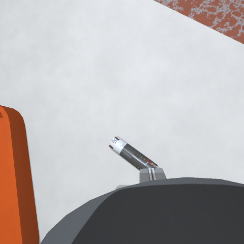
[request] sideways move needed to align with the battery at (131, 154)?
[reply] About 1.4 centimeters left, I think.
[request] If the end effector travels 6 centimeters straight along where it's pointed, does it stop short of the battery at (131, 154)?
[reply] yes
